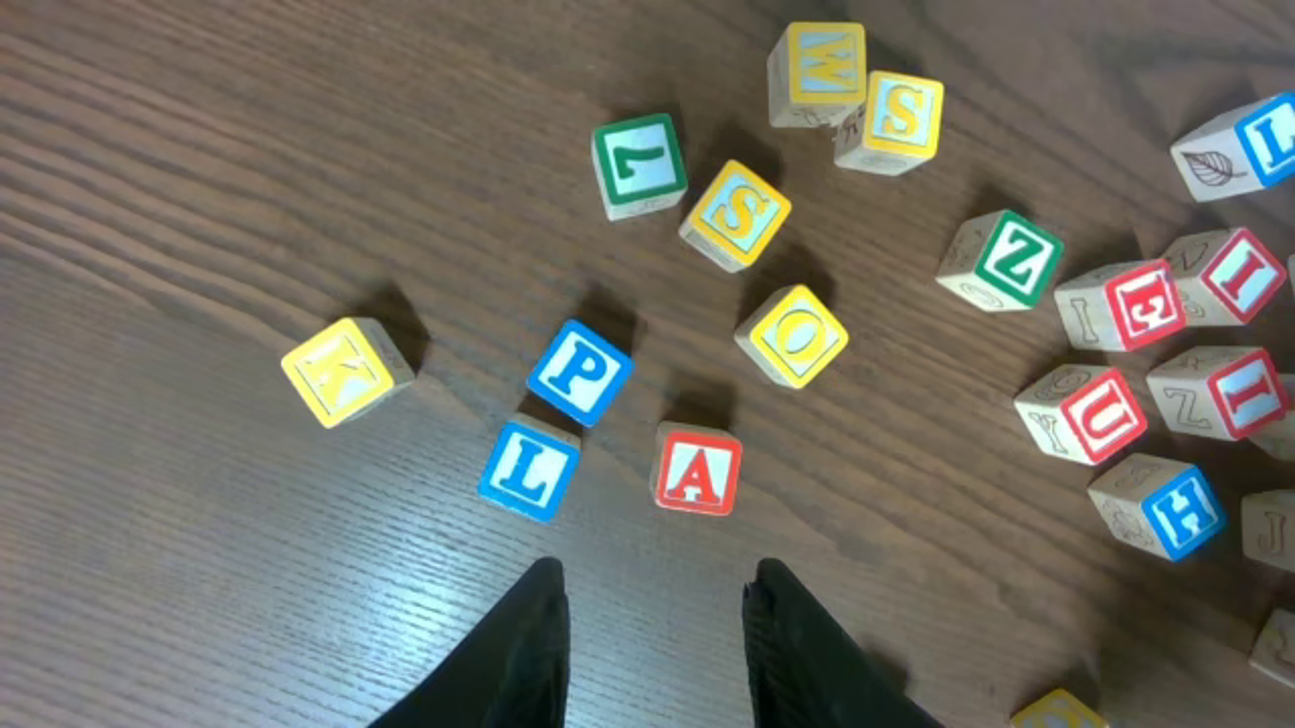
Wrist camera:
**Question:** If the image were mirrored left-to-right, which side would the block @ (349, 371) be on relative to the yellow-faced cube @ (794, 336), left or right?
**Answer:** right

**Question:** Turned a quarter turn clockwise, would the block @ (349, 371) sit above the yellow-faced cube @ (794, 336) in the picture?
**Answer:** yes

